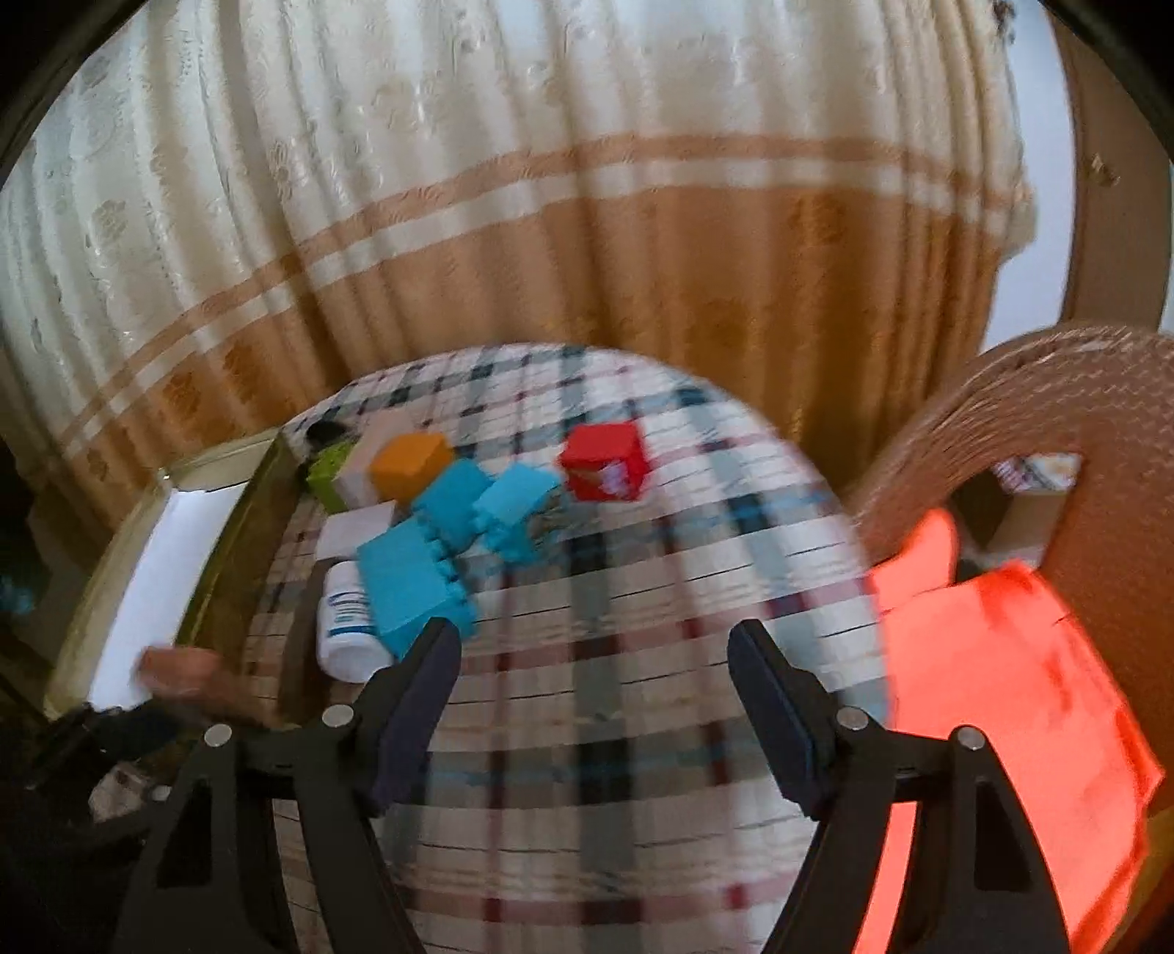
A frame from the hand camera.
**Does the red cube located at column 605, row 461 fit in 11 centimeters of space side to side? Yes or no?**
yes

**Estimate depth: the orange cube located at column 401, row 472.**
24.4 centimeters

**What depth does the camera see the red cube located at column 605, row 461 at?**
22.8 centimeters

